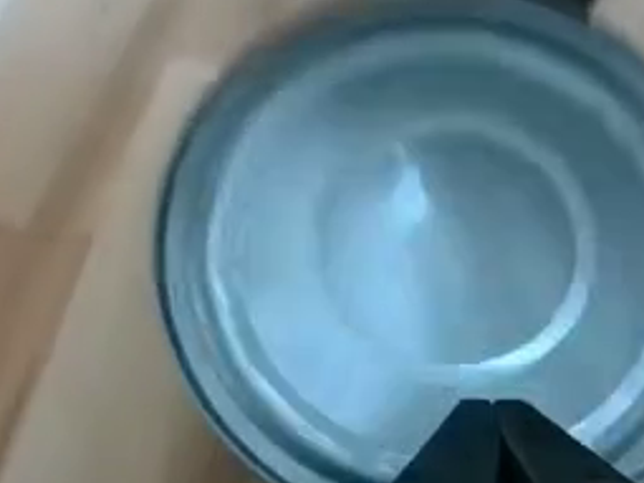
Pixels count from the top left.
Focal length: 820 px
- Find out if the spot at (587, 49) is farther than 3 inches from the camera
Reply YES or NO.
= YES
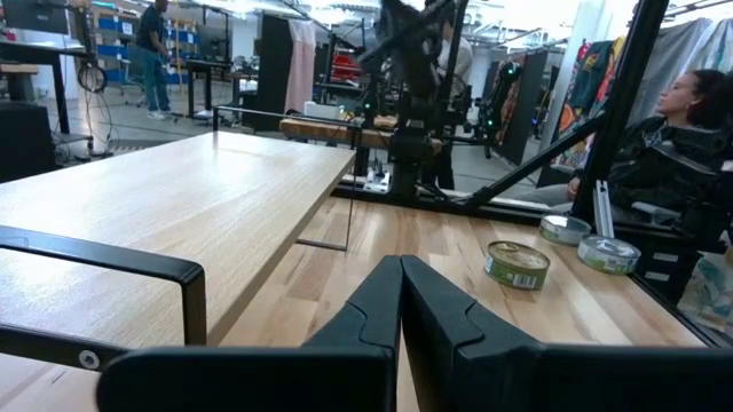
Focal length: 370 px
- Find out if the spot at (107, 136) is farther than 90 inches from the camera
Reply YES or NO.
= YES
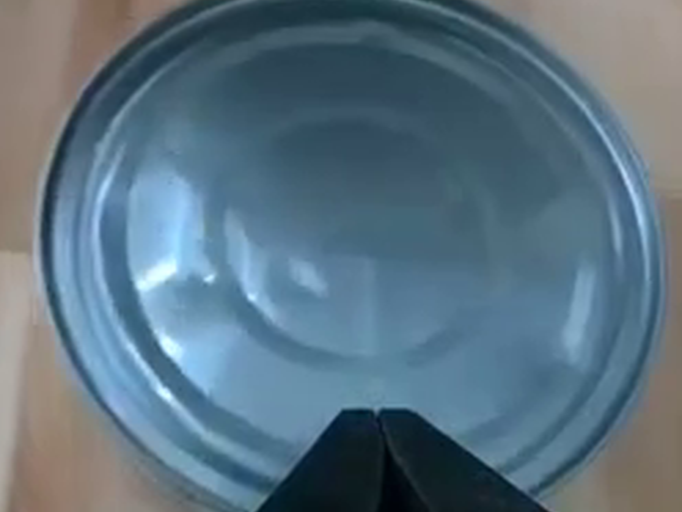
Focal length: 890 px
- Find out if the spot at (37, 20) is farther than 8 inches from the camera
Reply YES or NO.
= NO
